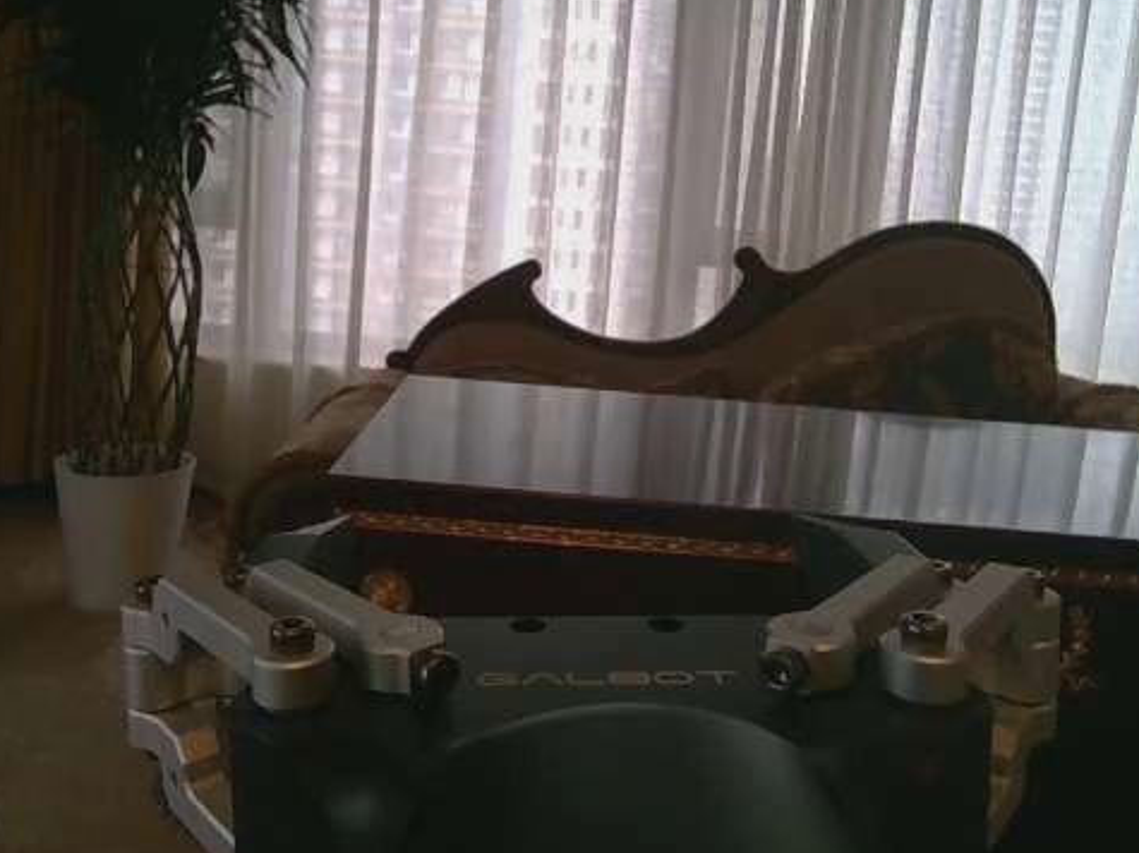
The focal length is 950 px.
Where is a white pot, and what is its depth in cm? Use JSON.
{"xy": [121, 521], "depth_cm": 217.6}
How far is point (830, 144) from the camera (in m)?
2.929
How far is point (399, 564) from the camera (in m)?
0.758
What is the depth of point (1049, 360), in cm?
211.0
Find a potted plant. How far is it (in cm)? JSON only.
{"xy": [152, 17], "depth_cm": 206.5}
